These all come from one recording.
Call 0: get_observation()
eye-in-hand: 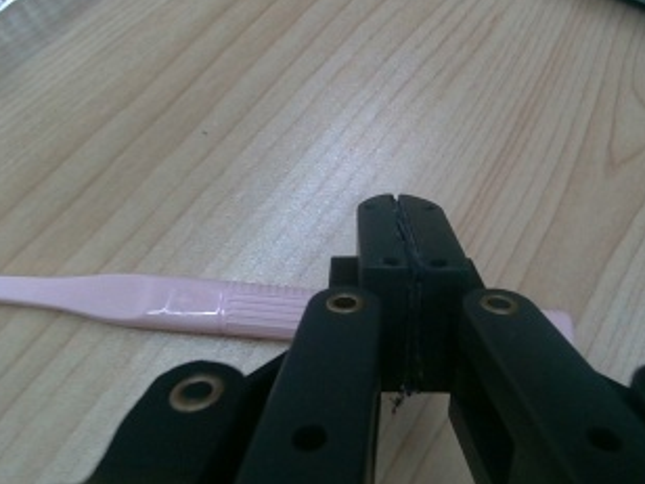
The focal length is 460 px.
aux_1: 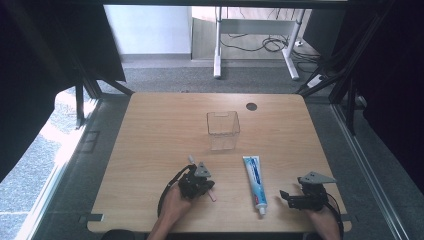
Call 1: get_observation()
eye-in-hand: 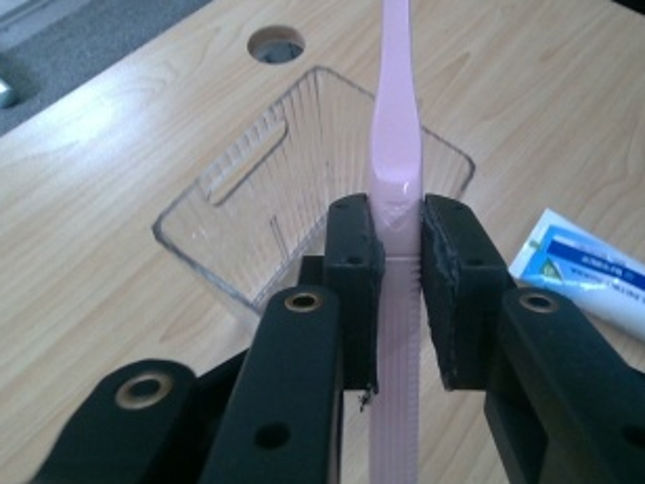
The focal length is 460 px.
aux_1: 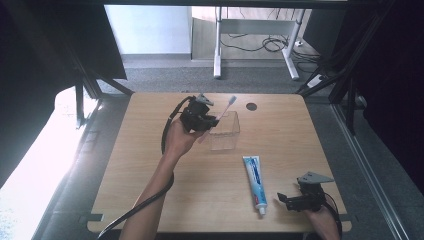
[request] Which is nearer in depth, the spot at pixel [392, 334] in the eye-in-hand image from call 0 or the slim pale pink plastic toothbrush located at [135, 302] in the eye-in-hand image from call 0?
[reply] The nearer one is the spot at pixel [392, 334] in the eye-in-hand image from call 0.
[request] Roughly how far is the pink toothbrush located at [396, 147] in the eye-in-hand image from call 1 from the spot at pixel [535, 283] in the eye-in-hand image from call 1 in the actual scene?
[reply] Somewhere around 20.6 centimetres.
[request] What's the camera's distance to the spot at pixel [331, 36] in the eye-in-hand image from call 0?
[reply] Close to 15.1 centimetres.
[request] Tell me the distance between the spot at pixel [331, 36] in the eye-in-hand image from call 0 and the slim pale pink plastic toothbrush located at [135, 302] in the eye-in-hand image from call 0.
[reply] That's roughly 10.2 centimetres.
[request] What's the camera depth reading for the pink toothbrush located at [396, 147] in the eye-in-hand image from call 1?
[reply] It's 10.1 centimetres away.
